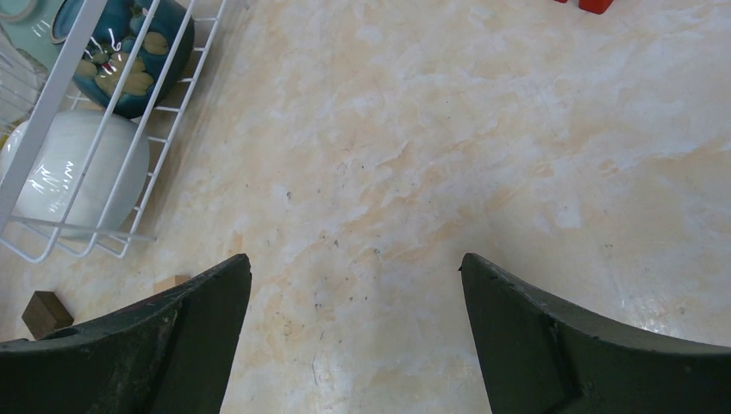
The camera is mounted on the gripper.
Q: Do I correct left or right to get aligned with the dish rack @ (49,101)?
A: Left.
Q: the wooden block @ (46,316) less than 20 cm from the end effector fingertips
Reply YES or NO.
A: NO.
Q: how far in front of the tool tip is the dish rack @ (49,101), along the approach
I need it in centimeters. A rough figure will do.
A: 12 cm.
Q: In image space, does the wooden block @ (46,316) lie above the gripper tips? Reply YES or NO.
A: NO.
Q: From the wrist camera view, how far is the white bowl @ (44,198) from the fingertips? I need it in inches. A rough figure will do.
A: 10 in.
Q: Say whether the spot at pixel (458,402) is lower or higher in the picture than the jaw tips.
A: Lower.
